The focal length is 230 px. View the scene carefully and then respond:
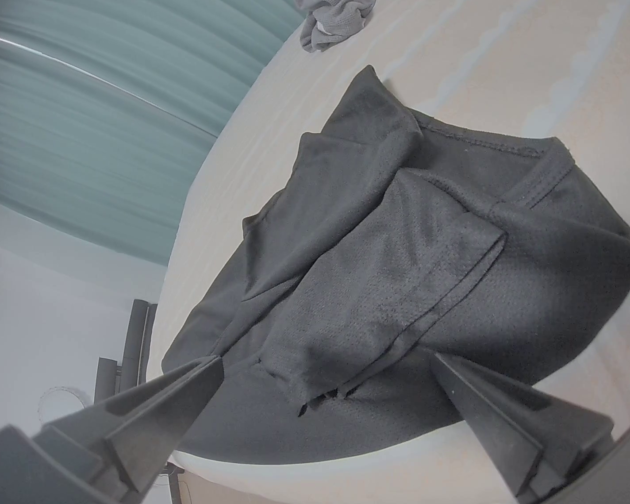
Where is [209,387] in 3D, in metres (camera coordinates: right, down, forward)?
(-0.042, 0.054, 0.079)

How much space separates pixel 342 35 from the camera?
27.4cm

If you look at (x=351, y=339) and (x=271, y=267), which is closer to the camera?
(x=351, y=339)

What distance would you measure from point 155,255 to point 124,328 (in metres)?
0.848

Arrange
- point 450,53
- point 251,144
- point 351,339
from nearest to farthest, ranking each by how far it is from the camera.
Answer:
point 351,339 < point 450,53 < point 251,144

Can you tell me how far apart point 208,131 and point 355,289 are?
5.794 feet

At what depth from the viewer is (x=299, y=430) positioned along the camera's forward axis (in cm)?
11.5

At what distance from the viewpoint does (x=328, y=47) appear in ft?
1.052

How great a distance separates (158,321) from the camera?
2.462 ft

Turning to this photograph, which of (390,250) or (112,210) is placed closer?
(390,250)

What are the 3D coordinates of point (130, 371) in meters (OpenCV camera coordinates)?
(-1.595, 1.037, 1.521)

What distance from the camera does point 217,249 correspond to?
0.375m

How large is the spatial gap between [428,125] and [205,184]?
894mm

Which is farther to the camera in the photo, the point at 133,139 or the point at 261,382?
the point at 133,139

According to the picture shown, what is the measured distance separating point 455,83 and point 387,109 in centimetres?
5.3

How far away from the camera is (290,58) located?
0.541 m

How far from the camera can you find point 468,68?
0.112m

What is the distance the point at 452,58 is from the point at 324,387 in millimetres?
236

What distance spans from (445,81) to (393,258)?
13.9 centimetres

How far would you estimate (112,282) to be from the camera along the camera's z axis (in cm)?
185.6

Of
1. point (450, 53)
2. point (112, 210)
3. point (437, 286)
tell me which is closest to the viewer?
point (437, 286)

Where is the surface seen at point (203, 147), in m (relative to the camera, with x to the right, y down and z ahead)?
(-0.831, -0.769, 1.514)

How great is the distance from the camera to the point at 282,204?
209 mm
